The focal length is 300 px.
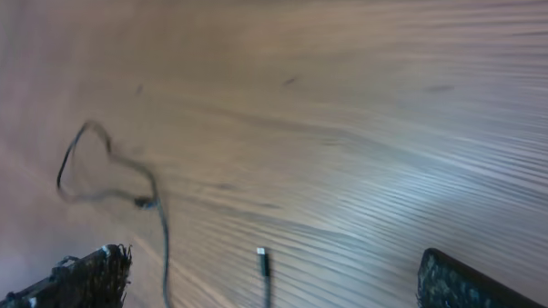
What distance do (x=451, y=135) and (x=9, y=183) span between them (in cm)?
88.5

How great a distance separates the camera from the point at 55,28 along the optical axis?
728mm

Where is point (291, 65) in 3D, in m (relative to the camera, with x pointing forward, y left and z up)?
(0.365, -0.022, 0.109)

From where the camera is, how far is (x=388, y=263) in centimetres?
27.1

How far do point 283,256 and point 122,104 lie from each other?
399 mm

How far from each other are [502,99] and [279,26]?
0.262m

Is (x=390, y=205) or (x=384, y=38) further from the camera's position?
(x=384, y=38)

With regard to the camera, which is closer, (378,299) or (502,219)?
(502,219)

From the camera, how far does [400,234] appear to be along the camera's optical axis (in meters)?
0.270

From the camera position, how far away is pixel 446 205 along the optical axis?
25.7cm

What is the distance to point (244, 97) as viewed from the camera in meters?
0.391

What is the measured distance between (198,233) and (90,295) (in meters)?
0.320

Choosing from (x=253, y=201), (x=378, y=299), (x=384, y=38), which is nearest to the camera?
(x=378, y=299)

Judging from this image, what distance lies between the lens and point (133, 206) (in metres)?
0.458

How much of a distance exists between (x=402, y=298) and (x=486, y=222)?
9.7 centimetres

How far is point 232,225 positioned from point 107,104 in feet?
1.195

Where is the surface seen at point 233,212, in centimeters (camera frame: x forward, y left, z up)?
(36.6, 5.0, -7.2)

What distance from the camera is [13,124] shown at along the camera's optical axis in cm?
74.0

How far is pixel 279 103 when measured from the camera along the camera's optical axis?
0.363 m

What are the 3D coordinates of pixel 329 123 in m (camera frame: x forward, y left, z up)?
(0.326, -0.062, 0.034)

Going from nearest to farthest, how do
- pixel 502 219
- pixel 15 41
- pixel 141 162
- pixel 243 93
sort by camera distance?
1. pixel 502 219
2. pixel 243 93
3. pixel 141 162
4. pixel 15 41

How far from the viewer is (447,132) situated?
26.8cm

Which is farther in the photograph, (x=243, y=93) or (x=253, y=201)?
(x=243, y=93)
